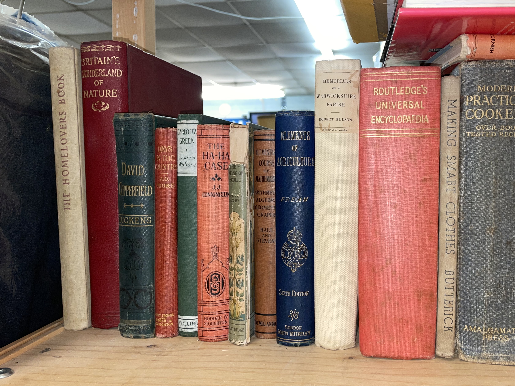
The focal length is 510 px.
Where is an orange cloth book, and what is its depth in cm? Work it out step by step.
Pixel: (213, 232)
Edges: (213, 124), (213, 341)
Apparent size = 341 - 124 = 217 px
True size ≈ 17.4 cm
Distance = focal length * true size / apparent size = 510 * 17.4 / 217 = 40.9 cm
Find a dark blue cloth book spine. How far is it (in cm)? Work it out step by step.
Pixel: (295, 227)
Edges: (293, 110), (295, 345)
Apparent size = sqrt((295 - 293)^2 + (345 - 110)^2) = 235 px
True size ≈ 18.5 cm
Distance = focal length * true size / apparent size = 510 * 18.5 / 235 = 40.1 cm
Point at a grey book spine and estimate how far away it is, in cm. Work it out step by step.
Pixel: (496, 211)
Edges: (496, 361), (498, 62)
Apparent size = sqrt((498 - 496)^2 + (361 - 62)^2) = 299 px
True size ≈ 21.8 cm
Distance = focal length * true size / apparent size = 510 * 21.8 / 299 = 37.2 cm
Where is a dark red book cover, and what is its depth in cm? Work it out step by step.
Pixel: (398, 210)
Edges: (395, 358), (400, 67)
Apparent size = sqrt((400 - 395)^2 + (358 - 67)^2) = 291 px
True size ≈ 21.6 cm
Distance = focal length * true size / apparent size = 510 * 21.6 / 291 = 37.9 cm
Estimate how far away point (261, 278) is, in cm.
41.4
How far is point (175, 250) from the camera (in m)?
0.418
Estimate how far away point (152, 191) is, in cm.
41.2
